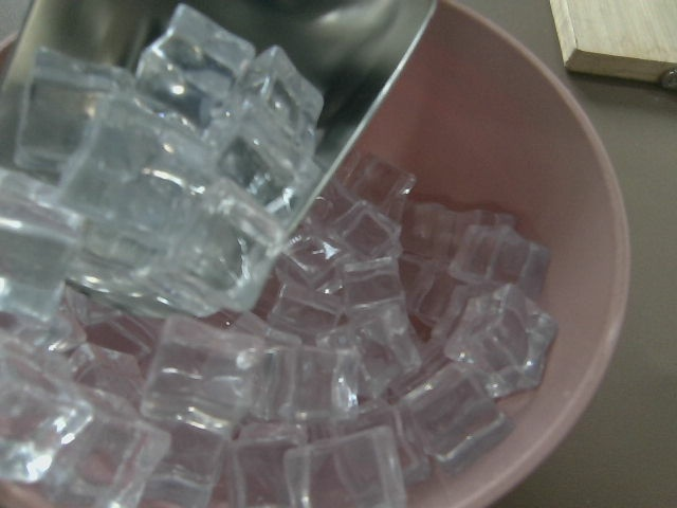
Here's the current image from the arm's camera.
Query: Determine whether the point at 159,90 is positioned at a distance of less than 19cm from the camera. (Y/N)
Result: Y
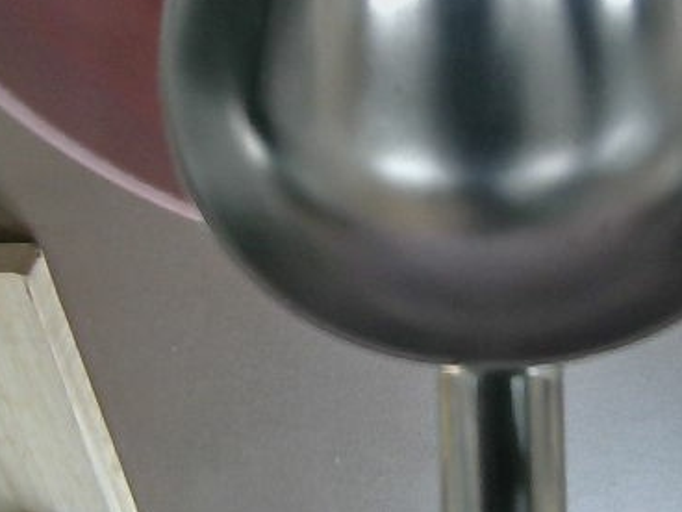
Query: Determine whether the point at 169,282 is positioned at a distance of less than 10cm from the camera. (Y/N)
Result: N
